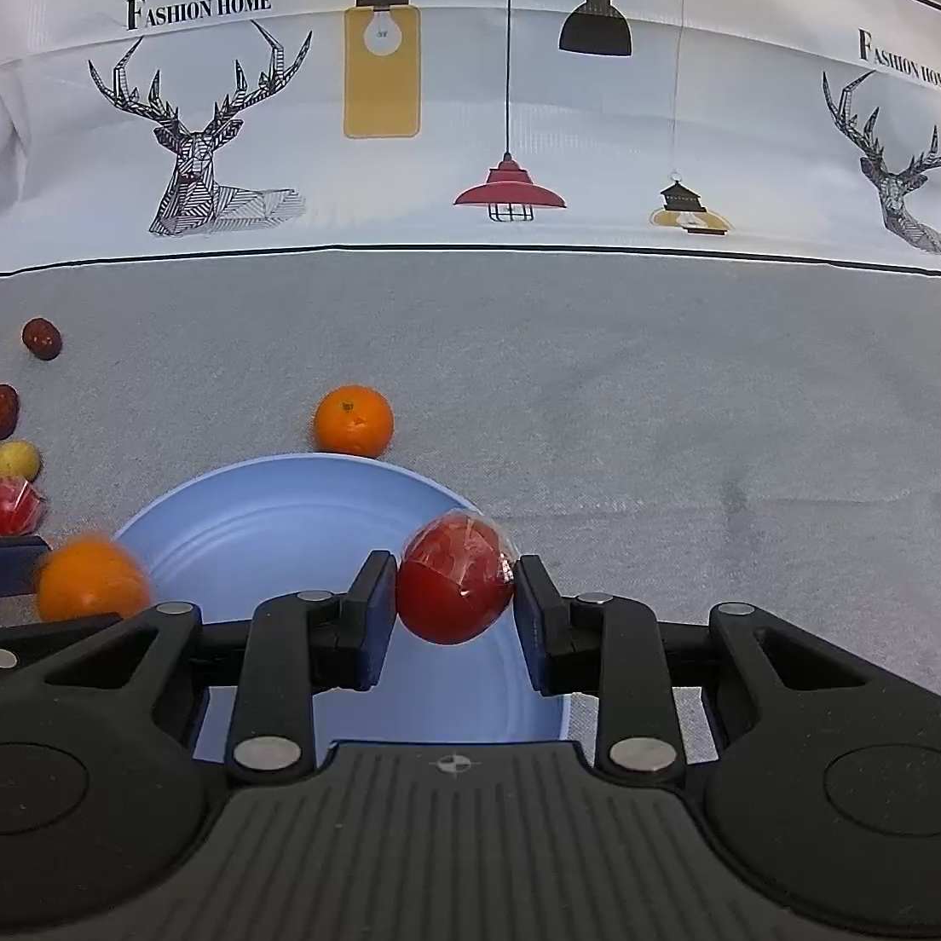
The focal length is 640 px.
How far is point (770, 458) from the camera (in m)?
0.304
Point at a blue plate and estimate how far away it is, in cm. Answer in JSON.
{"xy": [256, 530], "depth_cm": 27.0}
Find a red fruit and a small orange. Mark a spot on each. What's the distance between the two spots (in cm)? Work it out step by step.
Red fruit: pixel (455, 584), depth ≈ 13.1 cm
Small orange: pixel (351, 422), depth ≈ 29.2 cm
Offset across the image ≈ 5.8 cm
Depth offset = 29.2 - 13.1 = 16.1 cm
Distance = √(offset across the image² + depth offset²) = √(5.8² + 16.1²) = 17.1 cm
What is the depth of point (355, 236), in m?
0.428
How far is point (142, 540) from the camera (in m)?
0.250
